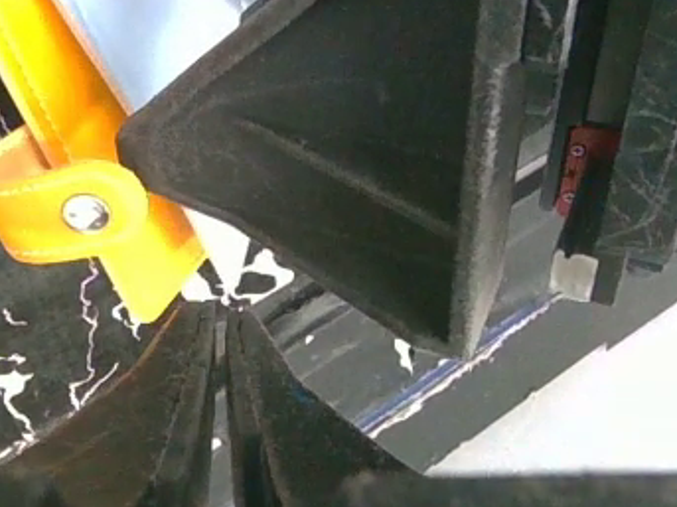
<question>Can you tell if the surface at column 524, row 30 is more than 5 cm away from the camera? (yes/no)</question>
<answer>yes</answer>
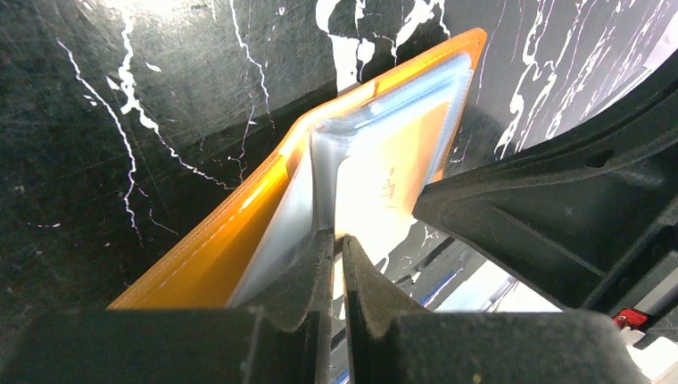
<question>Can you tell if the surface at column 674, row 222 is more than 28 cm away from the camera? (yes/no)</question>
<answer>no</answer>
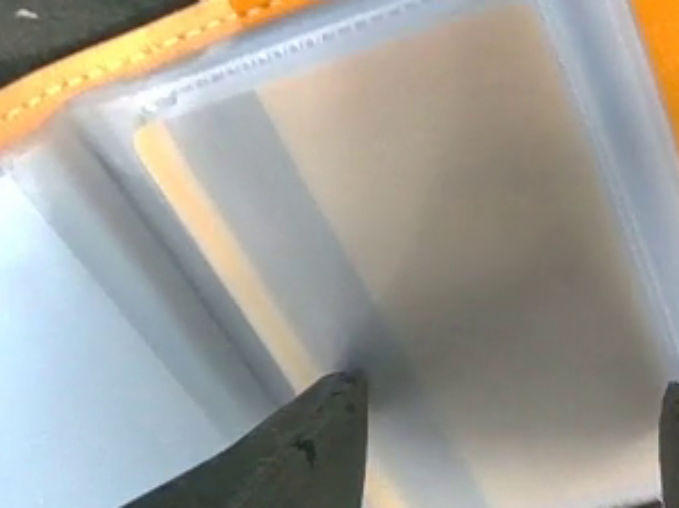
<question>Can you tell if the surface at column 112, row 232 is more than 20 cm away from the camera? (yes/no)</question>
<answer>no</answer>
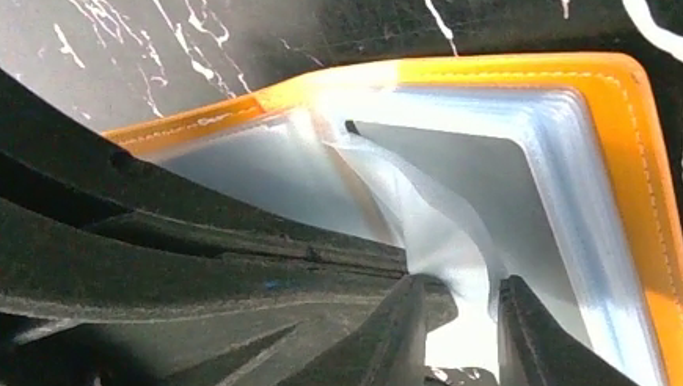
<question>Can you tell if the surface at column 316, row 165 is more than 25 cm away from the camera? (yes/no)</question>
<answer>no</answer>
